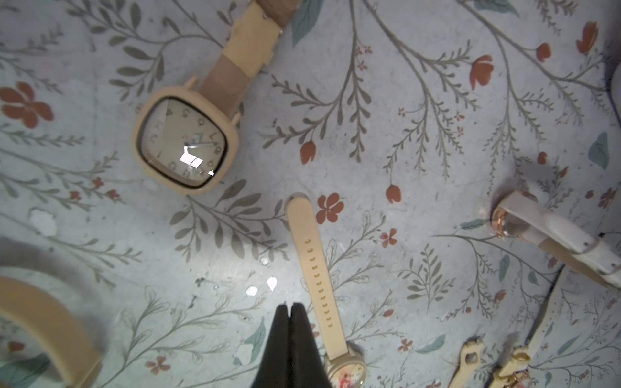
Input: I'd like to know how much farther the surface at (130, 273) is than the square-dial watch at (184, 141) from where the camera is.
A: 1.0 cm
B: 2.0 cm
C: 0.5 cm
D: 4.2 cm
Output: B
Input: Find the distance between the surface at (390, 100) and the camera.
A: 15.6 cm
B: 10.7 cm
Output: B
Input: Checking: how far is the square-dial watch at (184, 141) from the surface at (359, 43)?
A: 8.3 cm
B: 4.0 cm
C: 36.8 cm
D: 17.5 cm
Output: A
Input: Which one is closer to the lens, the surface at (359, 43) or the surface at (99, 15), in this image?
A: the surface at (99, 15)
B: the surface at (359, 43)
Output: A
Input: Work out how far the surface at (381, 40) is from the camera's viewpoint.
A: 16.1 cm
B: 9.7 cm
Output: B
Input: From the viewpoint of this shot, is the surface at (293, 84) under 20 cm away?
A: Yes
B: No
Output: A
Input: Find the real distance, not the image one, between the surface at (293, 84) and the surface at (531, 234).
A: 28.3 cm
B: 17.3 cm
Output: B
